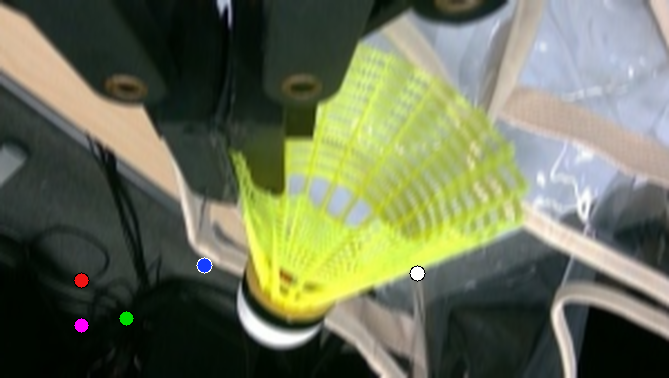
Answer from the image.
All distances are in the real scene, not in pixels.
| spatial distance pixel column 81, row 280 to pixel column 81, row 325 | 0.25 meters |
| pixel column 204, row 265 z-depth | 1.57 meters |
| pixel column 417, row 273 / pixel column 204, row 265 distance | 1.32 meters |
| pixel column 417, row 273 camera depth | 0.35 meters |
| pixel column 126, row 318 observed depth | 1.61 meters |
